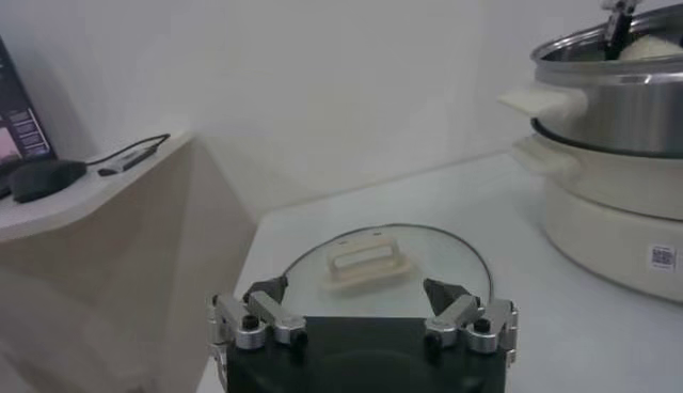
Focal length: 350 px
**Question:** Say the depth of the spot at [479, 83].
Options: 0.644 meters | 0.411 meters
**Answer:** 0.644 meters

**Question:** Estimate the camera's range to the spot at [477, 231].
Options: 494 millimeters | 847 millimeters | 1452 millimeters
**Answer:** 494 millimeters

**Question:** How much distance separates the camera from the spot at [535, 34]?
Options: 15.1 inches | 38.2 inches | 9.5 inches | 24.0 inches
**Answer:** 24.0 inches

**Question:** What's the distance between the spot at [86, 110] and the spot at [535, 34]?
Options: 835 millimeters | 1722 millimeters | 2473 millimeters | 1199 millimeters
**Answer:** 835 millimeters

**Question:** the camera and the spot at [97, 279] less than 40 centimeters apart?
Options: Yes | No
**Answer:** No

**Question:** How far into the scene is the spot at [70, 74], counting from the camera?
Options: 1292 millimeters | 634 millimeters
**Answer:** 634 millimeters

